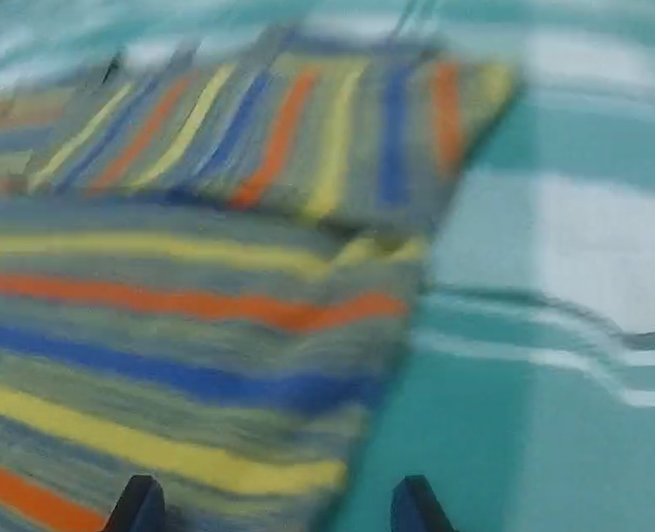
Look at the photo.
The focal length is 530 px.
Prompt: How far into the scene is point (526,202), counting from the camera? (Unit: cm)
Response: Around 19.9 centimetres.

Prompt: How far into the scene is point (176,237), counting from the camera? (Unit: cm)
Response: Around 20.1 centimetres.

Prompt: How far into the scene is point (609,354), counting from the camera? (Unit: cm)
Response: Around 14.3 centimetres.

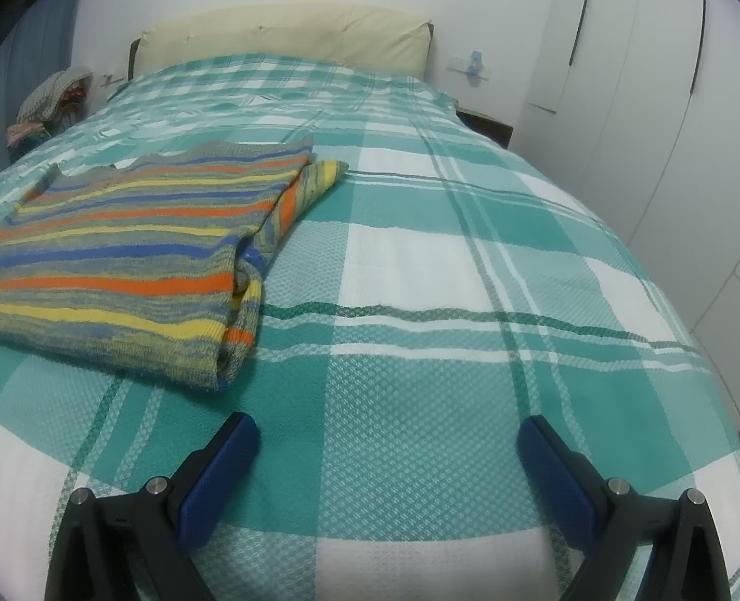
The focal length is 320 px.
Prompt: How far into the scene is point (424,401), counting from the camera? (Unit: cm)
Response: Around 11.0 centimetres.

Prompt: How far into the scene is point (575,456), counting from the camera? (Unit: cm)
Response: Around 7.0 centimetres.

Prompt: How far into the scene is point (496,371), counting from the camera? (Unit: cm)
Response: Around 12.3 centimetres.

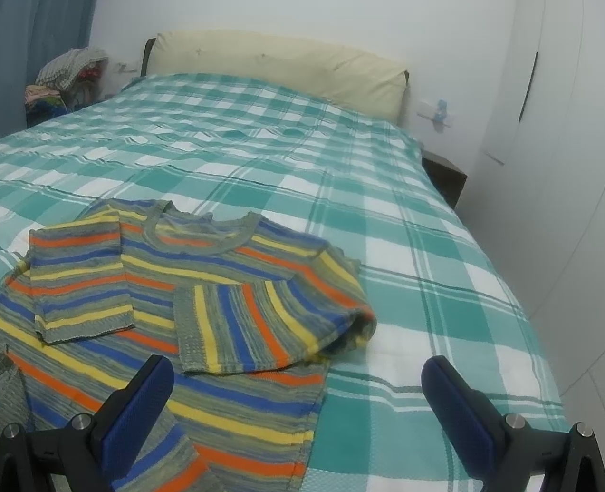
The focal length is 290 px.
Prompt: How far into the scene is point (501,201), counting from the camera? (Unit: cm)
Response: Around 135.8 centimetres.

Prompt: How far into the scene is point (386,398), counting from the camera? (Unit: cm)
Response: Around 22.1 centimetres.

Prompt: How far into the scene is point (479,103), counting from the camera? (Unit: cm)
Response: Around 153.4 centimetres.

